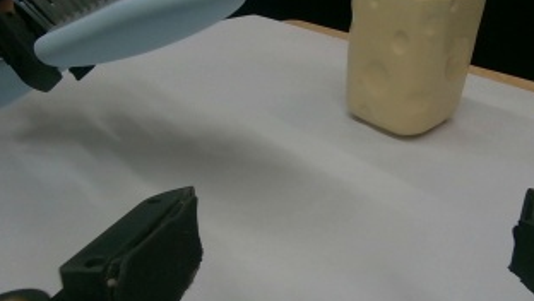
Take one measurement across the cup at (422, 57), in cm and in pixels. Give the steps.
Actual size ≈ 10.0 cm
Endpoints: (348, 51), (469, 62)
Apparent size = √((469 − 348)² + (62 − 51)²) = 121 px
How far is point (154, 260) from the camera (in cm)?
7.1
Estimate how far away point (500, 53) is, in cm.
152.5
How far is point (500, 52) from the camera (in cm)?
152.1
